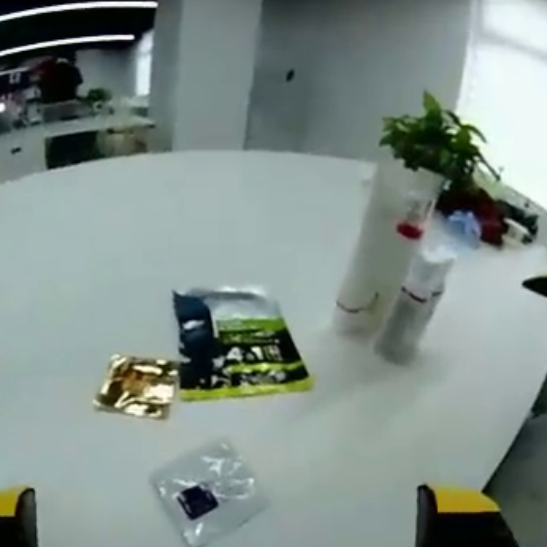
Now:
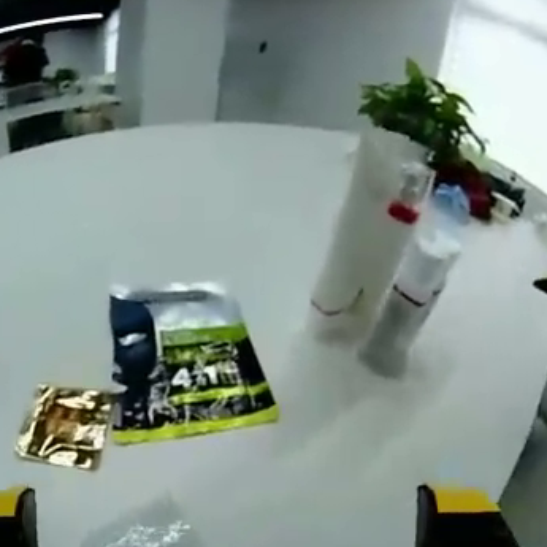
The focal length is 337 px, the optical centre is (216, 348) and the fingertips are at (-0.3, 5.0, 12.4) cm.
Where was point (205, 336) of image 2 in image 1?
[252, 326]
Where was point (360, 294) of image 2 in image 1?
[376, 296]
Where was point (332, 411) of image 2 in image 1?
[355, 386]
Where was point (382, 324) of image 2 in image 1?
[393, 319]
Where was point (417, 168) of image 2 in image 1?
[423, 195]
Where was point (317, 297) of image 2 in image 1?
[341, 298]
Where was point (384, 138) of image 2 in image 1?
[397, 169]
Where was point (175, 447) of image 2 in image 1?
[230, 404]
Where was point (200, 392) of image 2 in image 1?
[249, 365]
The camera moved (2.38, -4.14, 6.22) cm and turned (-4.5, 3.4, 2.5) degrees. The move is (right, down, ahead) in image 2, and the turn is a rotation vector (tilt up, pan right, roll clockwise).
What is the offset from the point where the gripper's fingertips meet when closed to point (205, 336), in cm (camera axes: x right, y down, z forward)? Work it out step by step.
Match in image 1: (252, 326)
Lens distortion: small
With the camera's turn undone = (252, 326) rotated by (4.5, -3.4, -2.5) degrees = (231, 298)
Disparity in y = 298 − 336 = -38 px
Pixels from centre = 298 − 348 = -50 px
Depth = (focal length × move down − pixels from centre × move ahead) / disparity = (337 × (-4.14) − (-50) × 6.22) / (-38) = (-1395.18 − (-311)) / (-38) = -1084.18 / (-38) = 28.5 cm
Right of the camera = (x − centre x) × depth / focal length = (205 − 216) × 28.5 / 337 = -0.9 cm
Down from the camera = (y − centre y) × depth / focal length = (336 − 348) × 28.5 / 337 = -1.0 cm
Offset = (right, down, depth) − fingertips = (-0.9, -1.0, 28.5) − (-0.3, 5.0, 12.4) = (-0.6, -6.0, 16.1) cm
If I closed now, would that point be between the fingertips? no
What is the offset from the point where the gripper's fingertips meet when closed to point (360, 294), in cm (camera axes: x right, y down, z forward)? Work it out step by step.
Match in image 1: (376, 296)
Lens distortion: large, but it mostly cancels out here
With the camera's turn undone = (376, 296) rotated by (4.5, -3.4, -2.5) degrees = (352, 264)
Disparity in y = 264 − 294 = -30 px
Pixels from centre = 264 − 348 = -84 px
Depth = (focal length × move down − pixels from centre × move ahead) / disparity = (337 × (-4.14) − (-84) × 6.22) / (-30) = (-1395.18 − (-522.48)) / (-30) = -872.7 / (-30) = 29.1 cm
Right of the camera ≈ 13.5 cm
Down from the camera ≈ -5.1 cm
Offset = (right, down, depth) − fingertips = (13.5, -5.1, 29.1) − (-0.3, 5.0, 12.4) = (13.8, -10.1, 16.7) cm
If I closed now, would that point be between the fingertips? no
